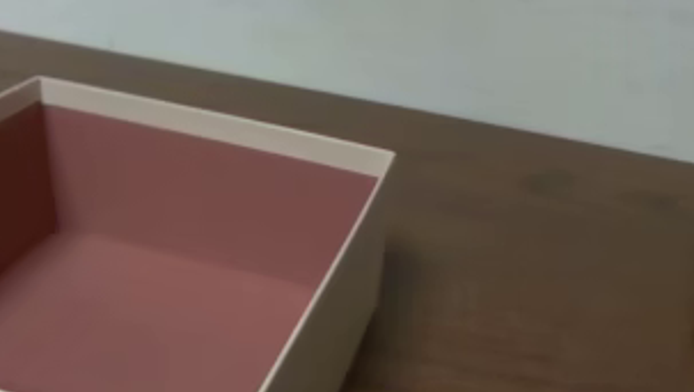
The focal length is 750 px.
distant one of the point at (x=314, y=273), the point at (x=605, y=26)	the point at (x=605, y=26)
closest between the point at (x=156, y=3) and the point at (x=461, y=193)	the point at (x=461, y=193)
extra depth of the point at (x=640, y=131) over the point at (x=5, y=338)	0.22 metres
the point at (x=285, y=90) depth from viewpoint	0.63 metres
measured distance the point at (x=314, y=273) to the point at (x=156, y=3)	0.34 metres
